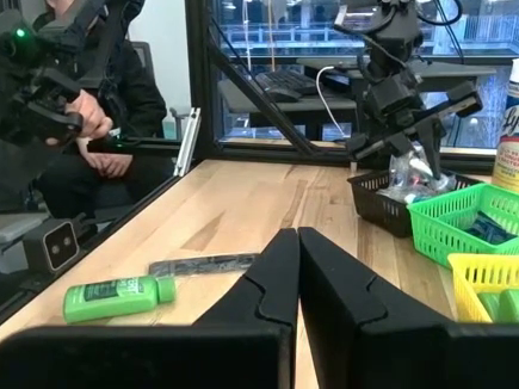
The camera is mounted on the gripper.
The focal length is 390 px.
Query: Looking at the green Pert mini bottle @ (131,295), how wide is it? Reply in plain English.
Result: 3.3 centimetres wide.
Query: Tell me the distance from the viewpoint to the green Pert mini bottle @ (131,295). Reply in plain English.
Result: Looks like 36.2 centimetres.
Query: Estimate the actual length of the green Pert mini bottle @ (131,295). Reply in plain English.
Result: I'd say 10.0 centimetres.
